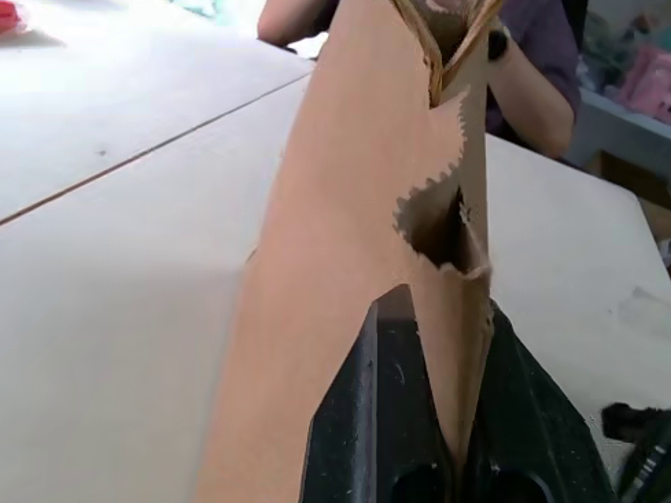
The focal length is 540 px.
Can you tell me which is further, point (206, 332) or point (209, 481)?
point (206, 332)

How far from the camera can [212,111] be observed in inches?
17.13

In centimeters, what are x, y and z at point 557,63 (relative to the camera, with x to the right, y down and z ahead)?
(38.5, -32.7, 91.8)

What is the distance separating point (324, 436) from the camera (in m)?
0.060

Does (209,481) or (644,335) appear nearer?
(209,481)

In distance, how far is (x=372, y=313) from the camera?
0.074 meters

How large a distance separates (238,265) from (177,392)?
0.089 metres

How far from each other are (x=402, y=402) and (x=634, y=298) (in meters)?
0.400

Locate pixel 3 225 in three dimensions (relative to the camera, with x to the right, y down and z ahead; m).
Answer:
(-0.151, -0.012, 0.255)

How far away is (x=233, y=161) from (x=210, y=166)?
0.021m

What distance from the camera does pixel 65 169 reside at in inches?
12.11

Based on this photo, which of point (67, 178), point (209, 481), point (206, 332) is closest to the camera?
point (209, 481)

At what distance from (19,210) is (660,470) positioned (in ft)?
0.913

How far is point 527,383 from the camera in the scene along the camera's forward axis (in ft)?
0.214

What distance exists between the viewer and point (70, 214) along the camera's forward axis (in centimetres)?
27.6

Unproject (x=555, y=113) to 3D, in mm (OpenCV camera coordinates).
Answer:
(369, -234, 890)

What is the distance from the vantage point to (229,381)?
211 millimetres

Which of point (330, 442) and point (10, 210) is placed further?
point (10, 210)

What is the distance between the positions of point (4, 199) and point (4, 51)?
20.6 cm

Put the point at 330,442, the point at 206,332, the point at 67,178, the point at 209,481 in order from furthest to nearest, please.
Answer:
the point at 67,178, the point at 206,332, the point at 209,481, the point at 330,442

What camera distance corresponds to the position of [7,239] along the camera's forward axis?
24.8 cm

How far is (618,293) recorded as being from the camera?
0.393 meters

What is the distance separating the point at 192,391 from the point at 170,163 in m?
0.183
